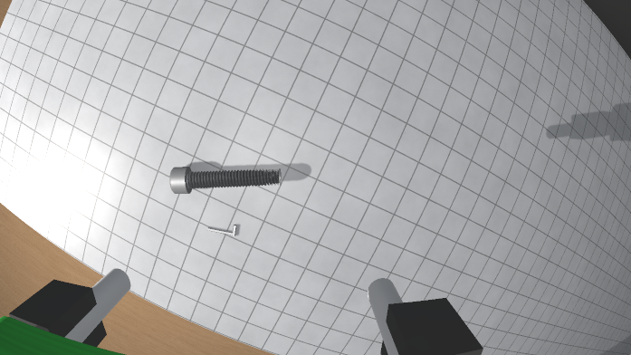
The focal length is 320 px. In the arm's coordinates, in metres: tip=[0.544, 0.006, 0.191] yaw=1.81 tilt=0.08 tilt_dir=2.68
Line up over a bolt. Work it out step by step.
Bolt: at (190, 179)
Spot straight below the gripper: (268, 189)
Offset right in the picture ≈ -0.086 m
Offset up in the picture ≈ 0.015 m
Picture right, in the arm's axes = (cos(yaw), sin(yaw)) = (cos(1.81), sin(1.81)) = (-0.237, 0.972)
Picture up, in the arm's axes = (-sin(yaw), cos(yaw)) = (-0.972, -0.237)
Move = offset right × picture right + offset up × picture up = -0.086 × (-0.237, 0.972) + 0.015 × (-0.972, -0.237) = (0.006, -0.087) m
New position = tip + move = (0.544, 0.006) + (0.006, -0.087) = (0.550, -0.081) m
Distance to move = √(0.006² + (-0.087)²) = 0.087 m
Lined up already (within 0.02 m)? 0.087 ≥ 0.02, so no
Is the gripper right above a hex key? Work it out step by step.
Hex key: at (224, 231)
Spot straight below the gripper: (268, 189)
Offset right in the picture ≈ -0.054 m
Offset up in the picture ≈ -0.051 m
Picture right, in the arm's axes = (cos(yaw), sin(yaw)) = (cos(1.81), sin(1.81)) = (-0.237, 0.972)
Picture up, in the arm's axes = (-sin(yaw), cos(yaw)) = (-0.972, -0.237)
Move = offset right × picture right + offset up × picture up = -0.054 × (-0.237, 0.972) + (-0.051) × (-0.972, -0.237) = (0.062, -0.040) m
New position = tip + move = (0.544, 0.006) + (0.062, -0.040) = (0.606, -0.034) m
Distance to move = √(0.062² + (-0.040)²) = 0.074 m
Lined up (within 0.02 m)? 0.074 ≥ 0.02, so no
